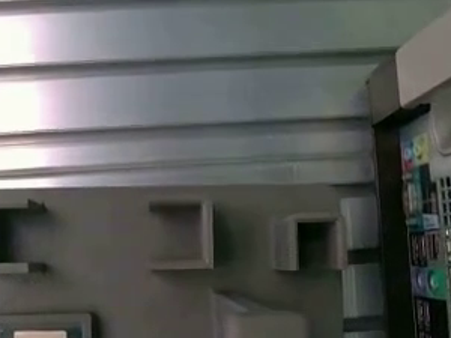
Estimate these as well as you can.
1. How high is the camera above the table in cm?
Around 34.5 centimetres
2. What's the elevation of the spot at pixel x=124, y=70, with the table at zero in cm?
Around 0.0 centimetres
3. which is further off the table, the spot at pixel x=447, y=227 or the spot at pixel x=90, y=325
The spot at pixel x=447, y=227
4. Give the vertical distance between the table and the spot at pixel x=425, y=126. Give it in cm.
Around 4.5 centimetres
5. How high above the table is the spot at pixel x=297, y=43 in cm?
Around 0.0 centimetres
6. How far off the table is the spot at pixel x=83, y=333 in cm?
Around 1.7 centimetres
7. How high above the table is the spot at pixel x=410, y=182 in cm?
Around 2.5 centimetres
